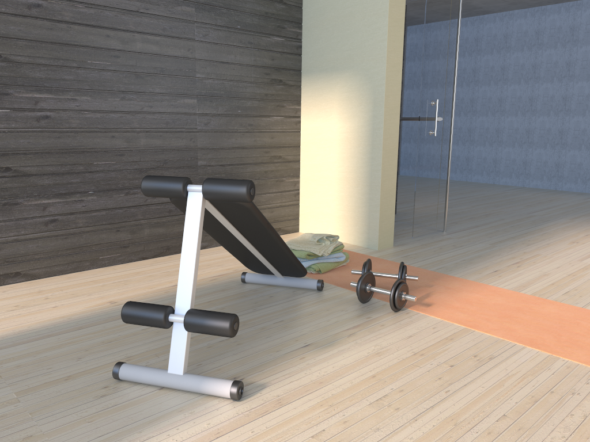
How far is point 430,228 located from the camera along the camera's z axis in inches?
176

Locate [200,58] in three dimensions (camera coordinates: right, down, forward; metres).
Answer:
(-0.67, -1.16, 3.64)

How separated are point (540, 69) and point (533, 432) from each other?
7.60m

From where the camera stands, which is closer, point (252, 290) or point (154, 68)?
point (252, 290)

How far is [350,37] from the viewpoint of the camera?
389 cm

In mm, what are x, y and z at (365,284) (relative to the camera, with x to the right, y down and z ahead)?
(378, 338, 2736)

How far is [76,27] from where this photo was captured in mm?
3044

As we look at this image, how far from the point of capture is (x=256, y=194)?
13.7 ft

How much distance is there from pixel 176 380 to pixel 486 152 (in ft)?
26.2

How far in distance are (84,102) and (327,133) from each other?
1874mm

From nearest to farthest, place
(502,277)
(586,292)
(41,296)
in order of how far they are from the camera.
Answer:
(41,296) < (586,292) < (502,277)

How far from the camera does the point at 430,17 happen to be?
4020 mm

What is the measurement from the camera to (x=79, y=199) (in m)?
3.20

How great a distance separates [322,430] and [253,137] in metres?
2.82

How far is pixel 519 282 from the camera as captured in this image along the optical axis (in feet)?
10.4

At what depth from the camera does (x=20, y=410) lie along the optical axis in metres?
1.70

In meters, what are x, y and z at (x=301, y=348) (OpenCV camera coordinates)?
(0.03, 0.55, 2.20)

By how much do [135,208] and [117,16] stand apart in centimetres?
122

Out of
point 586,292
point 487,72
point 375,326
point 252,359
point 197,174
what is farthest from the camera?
point 487,72

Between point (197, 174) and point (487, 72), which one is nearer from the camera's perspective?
point (197, 174)

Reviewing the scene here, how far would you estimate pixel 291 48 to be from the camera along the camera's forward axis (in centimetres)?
420

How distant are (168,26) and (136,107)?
0.60 m
